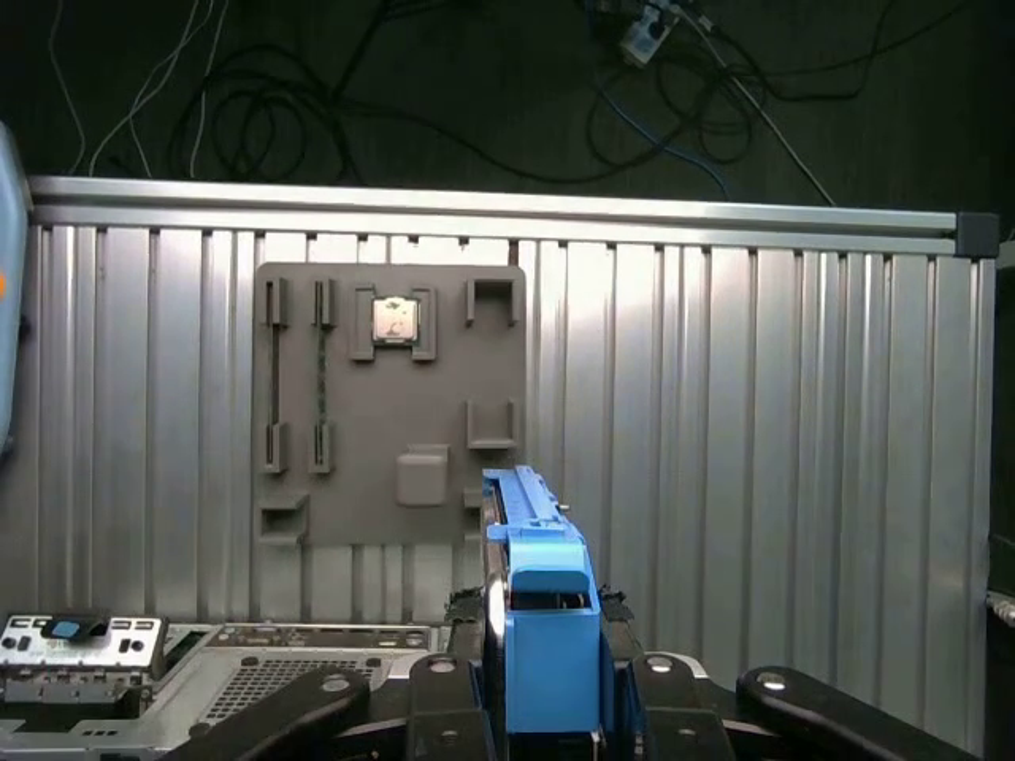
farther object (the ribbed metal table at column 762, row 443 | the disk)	ribbed metal table
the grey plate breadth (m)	0.20
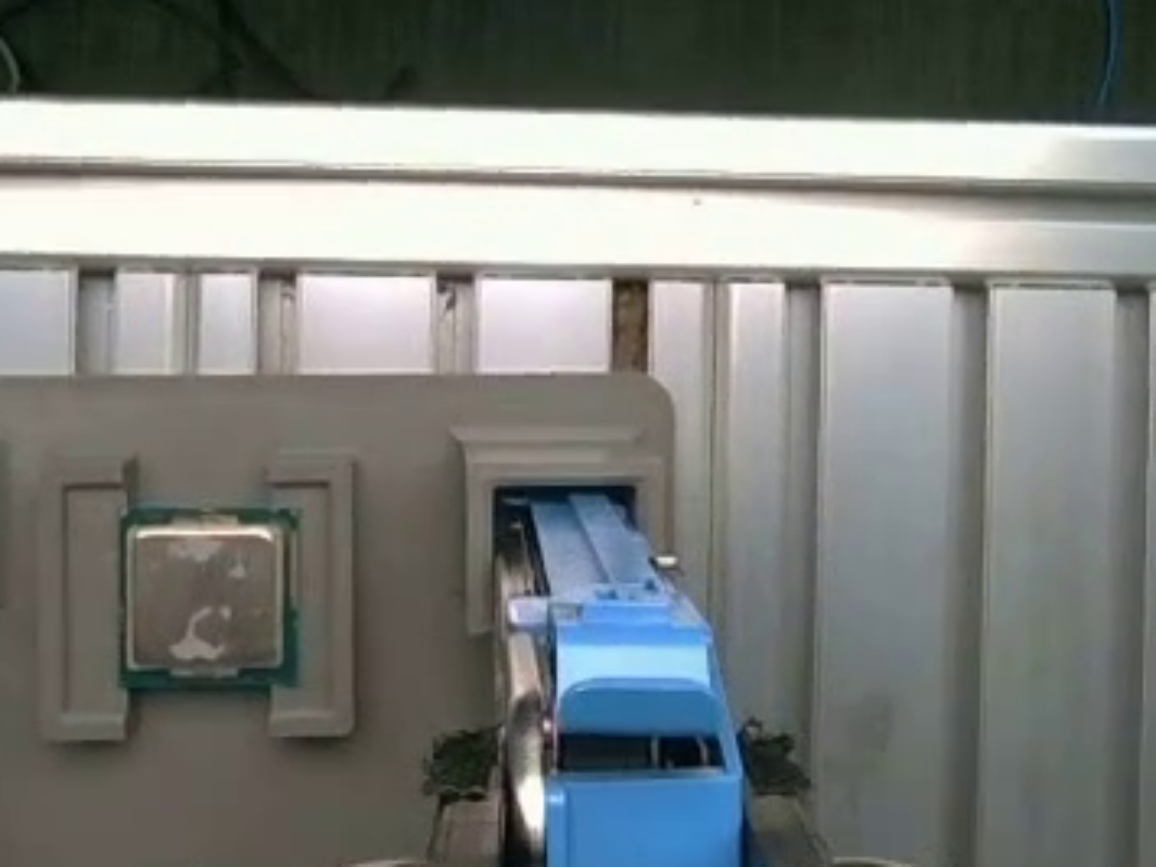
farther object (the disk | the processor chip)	processor chip
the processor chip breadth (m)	0.03
